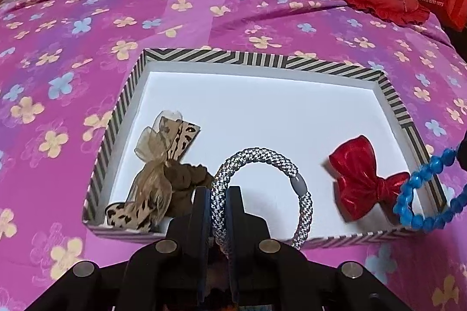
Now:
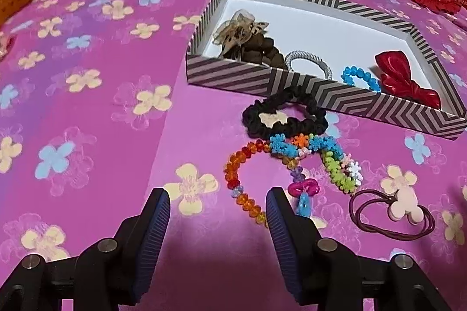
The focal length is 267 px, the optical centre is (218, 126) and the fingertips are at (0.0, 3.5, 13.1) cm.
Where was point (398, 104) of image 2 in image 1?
[355, 238]
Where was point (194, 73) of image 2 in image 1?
[101, 233]
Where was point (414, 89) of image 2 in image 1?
[381, 187]
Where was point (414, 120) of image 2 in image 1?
[377, 239]
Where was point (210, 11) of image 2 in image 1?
[122, 107]
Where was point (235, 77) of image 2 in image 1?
[148, 240]
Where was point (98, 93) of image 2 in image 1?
[16, 245]
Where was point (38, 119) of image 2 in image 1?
out of view
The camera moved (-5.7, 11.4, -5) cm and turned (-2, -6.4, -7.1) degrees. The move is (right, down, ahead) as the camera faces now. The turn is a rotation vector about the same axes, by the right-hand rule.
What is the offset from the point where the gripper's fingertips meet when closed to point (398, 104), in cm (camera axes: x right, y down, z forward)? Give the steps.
In image 1: (355, 238)
Lens distortion: too large to triangulate
Estimated depth ~ 21.2 cm
Right of the camera ~ 17.1 cm
Down from the camera ~ -2.1 cm
Offset = (right, down, depth) - fingertips = (17.1, -2.1, 21.2) - (0.0, 3.5, 13.1) = (17.1, -5.6, 8.1) cm
Between the fingers? no
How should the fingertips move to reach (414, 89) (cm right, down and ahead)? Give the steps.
In image 1: (381, 187)
Lens distortion: too large to triangulate
Estimated depth ~ 24.5 cm
Right of the camera ~ 22.6 cm
Down from the camera ~ -4.3 cm
Offset = (right, down, depth) - fingertips = (22.6, -4.3, 24.5) - (0.0, 3.5, 13.1) = (22.6, -7.8, 11.4) cm
Between the fingers? no
